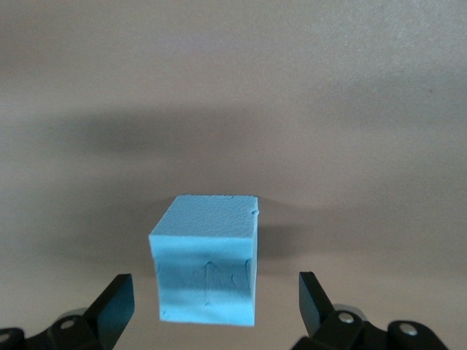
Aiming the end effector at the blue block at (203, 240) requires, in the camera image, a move up.
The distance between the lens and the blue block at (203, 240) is 143 mm.
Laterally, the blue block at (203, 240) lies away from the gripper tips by 6 mm to the left.
